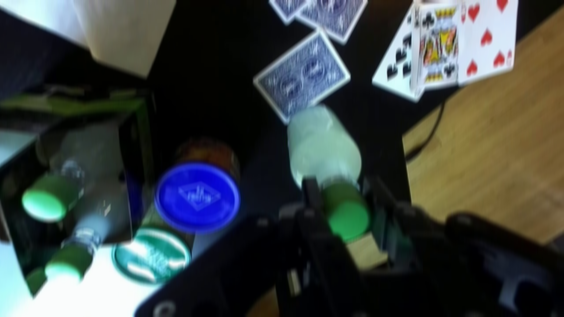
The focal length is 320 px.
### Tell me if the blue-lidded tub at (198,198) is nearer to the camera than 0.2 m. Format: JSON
{"value": false}

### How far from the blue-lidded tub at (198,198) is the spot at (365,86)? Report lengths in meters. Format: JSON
{"value_m": 0.22}

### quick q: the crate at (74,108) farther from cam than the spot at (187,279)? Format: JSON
{"value": true}

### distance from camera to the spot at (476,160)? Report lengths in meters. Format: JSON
{"value_m": 1.36}

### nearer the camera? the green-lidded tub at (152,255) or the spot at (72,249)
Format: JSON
{"value": "spot at (72,249)"}

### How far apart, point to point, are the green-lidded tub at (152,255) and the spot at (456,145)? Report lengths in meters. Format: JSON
{"value_m": 1.28}

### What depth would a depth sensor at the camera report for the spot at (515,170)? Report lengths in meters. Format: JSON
{"value_m": 1.41}

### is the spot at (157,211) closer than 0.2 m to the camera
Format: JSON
{"value": false}

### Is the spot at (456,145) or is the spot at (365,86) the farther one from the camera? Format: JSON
{"value": "spot at (456,145)"}

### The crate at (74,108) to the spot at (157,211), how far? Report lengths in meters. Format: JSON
{"value_m": 0.14}

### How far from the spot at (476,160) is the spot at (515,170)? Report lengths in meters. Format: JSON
{"value_m": 0.21}

